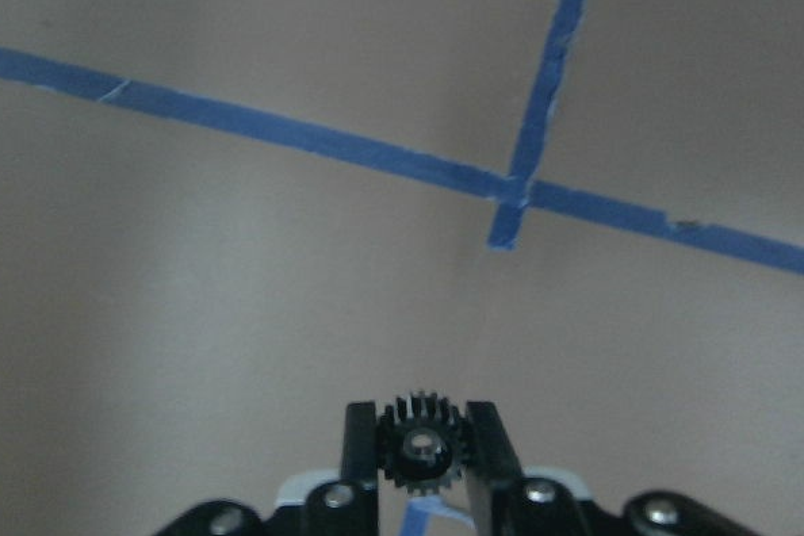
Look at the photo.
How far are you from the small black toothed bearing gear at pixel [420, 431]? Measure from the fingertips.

About 1.5 cm straight-line.

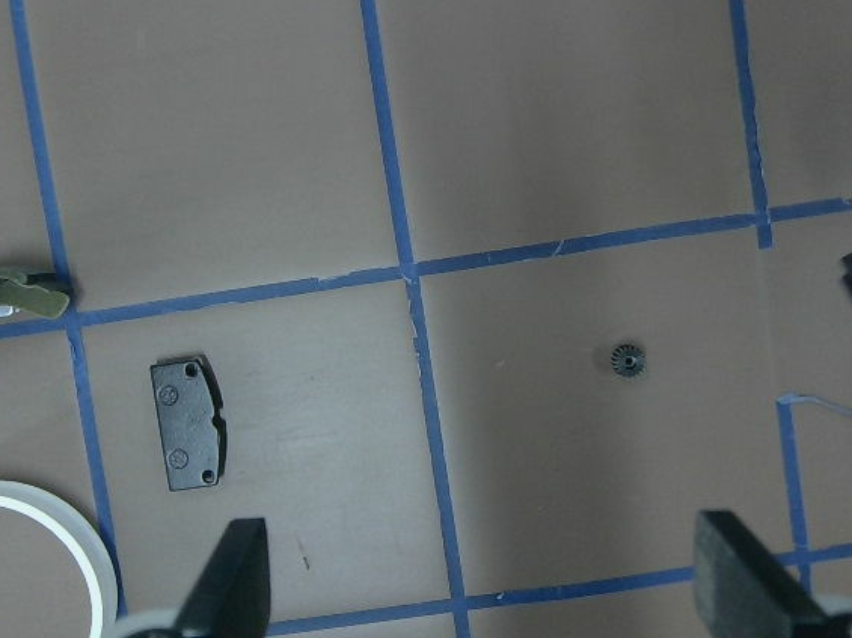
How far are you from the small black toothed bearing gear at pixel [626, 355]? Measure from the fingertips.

About 34.2 cm straight-line.

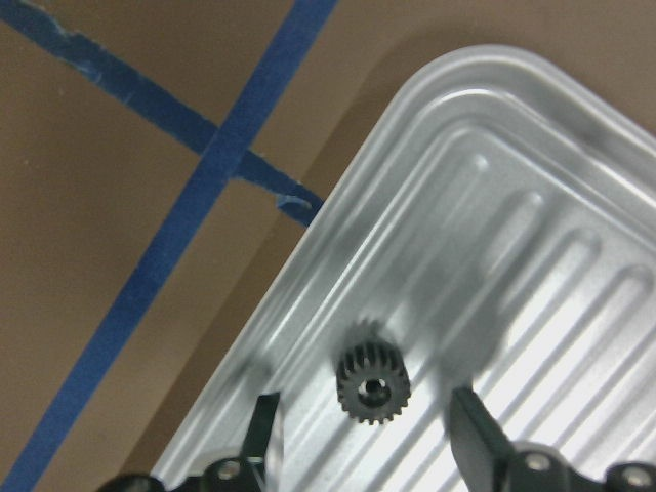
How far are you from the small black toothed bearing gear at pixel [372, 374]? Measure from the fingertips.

About 2.7 cm straight-line.

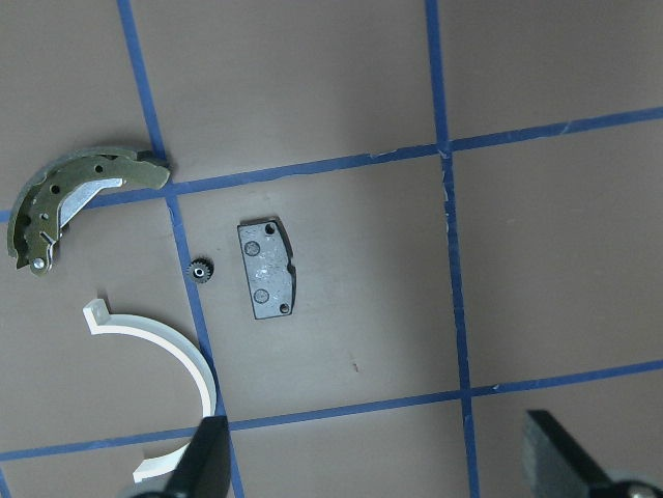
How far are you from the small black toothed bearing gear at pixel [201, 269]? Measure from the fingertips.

About 29.7 cm straight-line.

